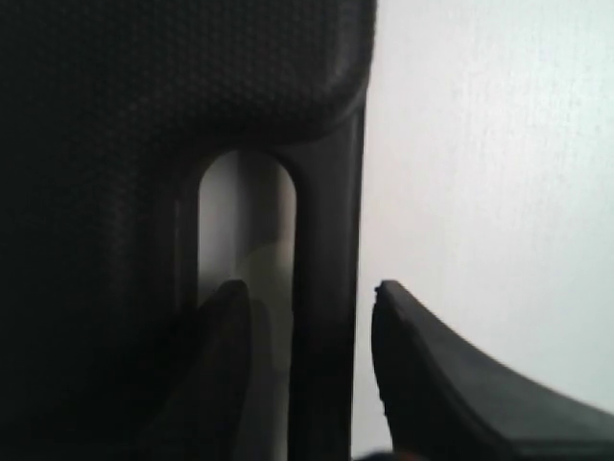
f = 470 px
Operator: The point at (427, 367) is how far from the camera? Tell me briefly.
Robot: Looks like 7.8 centimeters.
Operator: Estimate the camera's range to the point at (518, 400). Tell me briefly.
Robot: Maybe 6.6 centimeters.
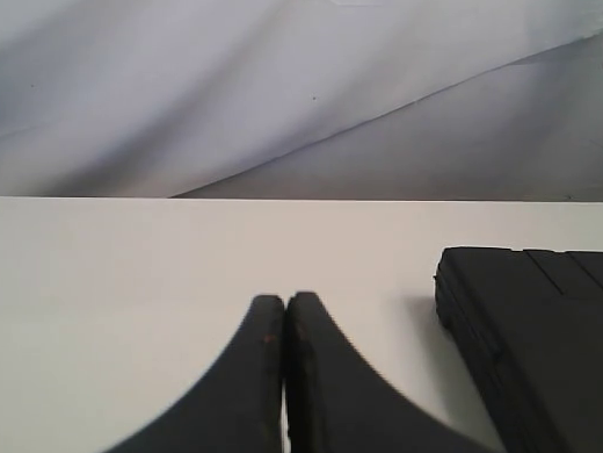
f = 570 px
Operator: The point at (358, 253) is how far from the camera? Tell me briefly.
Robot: Looks like 60.5 centimeters.
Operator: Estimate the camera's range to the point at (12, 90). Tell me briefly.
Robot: Maybe 82.4 centimeters.
